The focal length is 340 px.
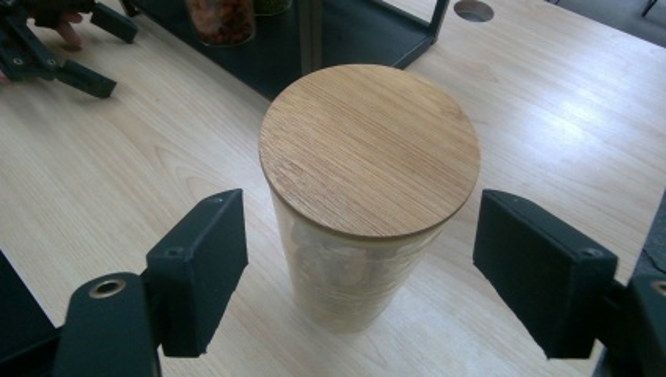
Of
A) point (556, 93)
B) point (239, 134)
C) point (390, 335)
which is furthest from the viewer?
point (556, 93)

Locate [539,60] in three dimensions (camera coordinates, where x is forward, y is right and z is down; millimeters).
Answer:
(374, 229, -141)

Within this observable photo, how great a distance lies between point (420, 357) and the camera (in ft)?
0.709

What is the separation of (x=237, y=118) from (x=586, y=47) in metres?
0.398

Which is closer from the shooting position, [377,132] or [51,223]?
[377,132]

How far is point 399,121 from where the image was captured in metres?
0.109

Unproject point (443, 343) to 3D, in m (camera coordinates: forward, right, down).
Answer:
(0.221, 0.072, 0.101)

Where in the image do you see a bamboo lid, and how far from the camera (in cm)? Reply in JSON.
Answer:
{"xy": [369, 145], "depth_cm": 10.4}

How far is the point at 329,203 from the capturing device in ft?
0.303

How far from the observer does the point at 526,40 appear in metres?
0.393

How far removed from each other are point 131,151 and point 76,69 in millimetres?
84

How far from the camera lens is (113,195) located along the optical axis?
0.270 meters

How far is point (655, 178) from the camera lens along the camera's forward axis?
294 mm

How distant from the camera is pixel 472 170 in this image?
0.327 ft

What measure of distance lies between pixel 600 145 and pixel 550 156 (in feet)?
0.178

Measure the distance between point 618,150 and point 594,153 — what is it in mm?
24

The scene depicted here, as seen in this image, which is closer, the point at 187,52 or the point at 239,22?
the point at 239,22

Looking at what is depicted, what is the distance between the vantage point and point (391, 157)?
0.333ft
